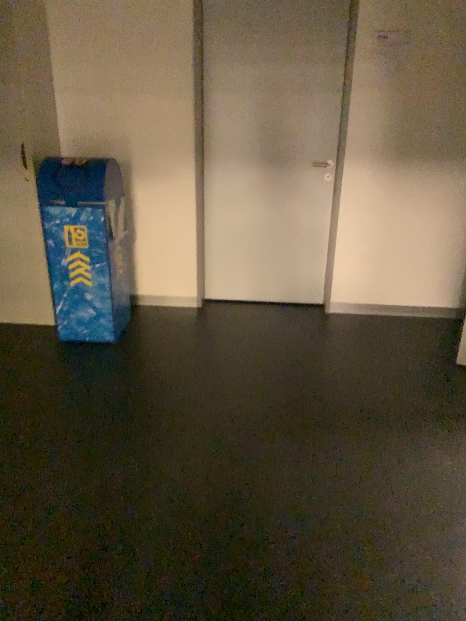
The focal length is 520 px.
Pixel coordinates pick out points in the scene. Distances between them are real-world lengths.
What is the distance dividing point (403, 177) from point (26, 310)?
2611 millimetres

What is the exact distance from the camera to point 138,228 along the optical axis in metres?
3.62

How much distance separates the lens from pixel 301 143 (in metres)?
3.44

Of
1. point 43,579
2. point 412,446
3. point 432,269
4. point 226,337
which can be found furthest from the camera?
point 432,269

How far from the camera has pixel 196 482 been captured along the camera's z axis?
2.08m

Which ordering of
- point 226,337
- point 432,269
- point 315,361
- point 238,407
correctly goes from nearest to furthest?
1. point 238,407
2. point 315,361
3. point 226,337
4. point 432,269

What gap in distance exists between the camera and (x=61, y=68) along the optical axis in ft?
10.6

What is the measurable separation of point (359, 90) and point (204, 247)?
4.81 feet

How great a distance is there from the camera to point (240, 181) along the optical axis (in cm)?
358

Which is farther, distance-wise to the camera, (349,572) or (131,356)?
(131,356)

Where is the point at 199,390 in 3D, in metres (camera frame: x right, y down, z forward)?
(-0.17, 0.46, 2.75)

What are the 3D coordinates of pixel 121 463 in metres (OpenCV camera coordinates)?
(-0.46, 0.67, 2.18)

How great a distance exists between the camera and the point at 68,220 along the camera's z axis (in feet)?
9.74

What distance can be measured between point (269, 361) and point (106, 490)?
4.27 feet

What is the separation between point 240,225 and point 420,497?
87.7 inches

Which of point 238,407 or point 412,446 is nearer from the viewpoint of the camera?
point 412,446

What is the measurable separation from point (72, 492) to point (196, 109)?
2478 mm

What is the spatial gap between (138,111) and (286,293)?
63.9 inches

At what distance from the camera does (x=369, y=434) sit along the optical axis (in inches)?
94.7

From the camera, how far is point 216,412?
101 inches

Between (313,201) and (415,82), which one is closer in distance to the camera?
(415,82)

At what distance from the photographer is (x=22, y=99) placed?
119 inches

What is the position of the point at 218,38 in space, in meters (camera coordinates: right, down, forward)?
(-0.08, -1.65, 3.24)
